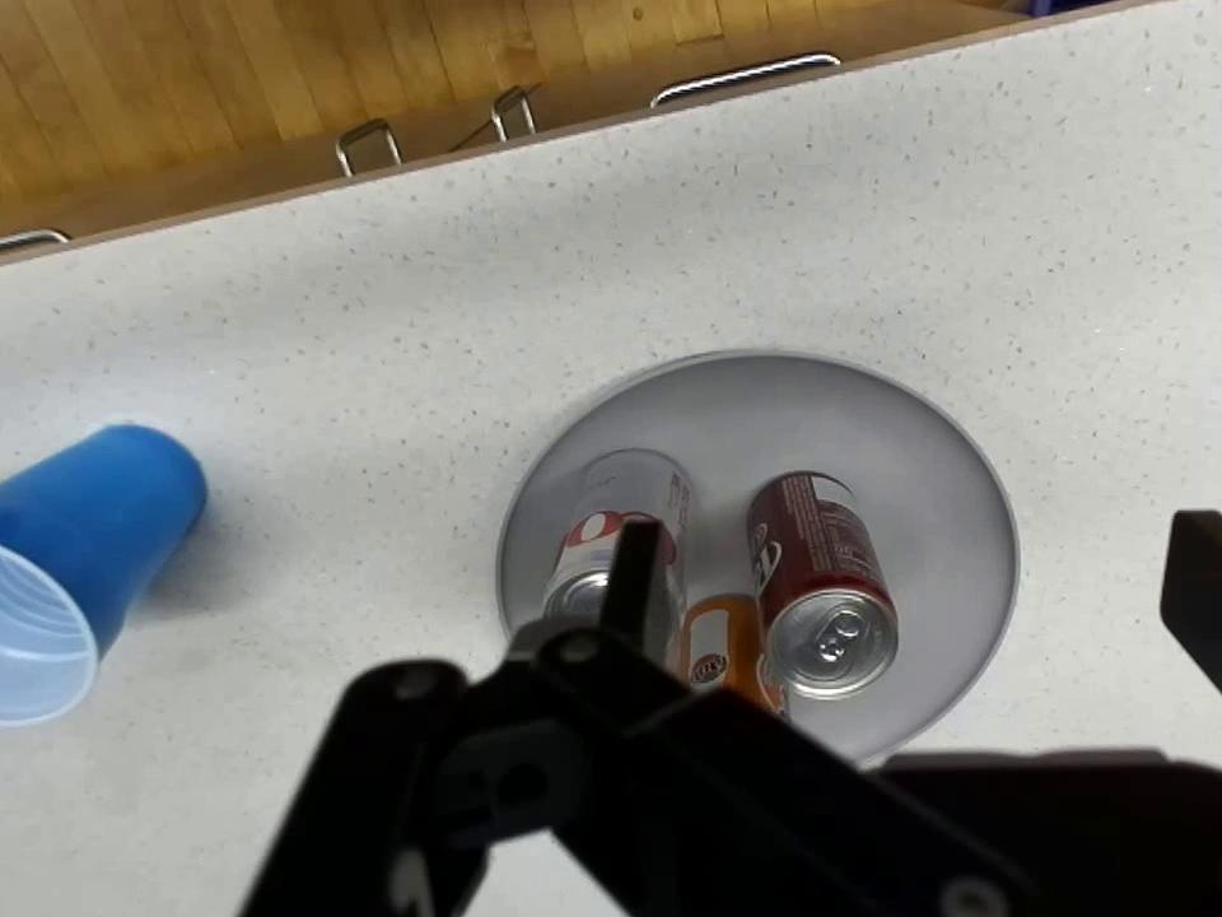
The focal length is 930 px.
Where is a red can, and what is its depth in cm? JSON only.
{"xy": [817, 548], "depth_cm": 38.8}
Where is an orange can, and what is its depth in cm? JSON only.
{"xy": [723, 643], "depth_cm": 45.0}
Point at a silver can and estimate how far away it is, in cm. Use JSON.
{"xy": [632, 490], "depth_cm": 40.9}
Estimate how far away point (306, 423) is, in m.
0.439
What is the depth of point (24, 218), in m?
1.240
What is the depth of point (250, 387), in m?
0.430
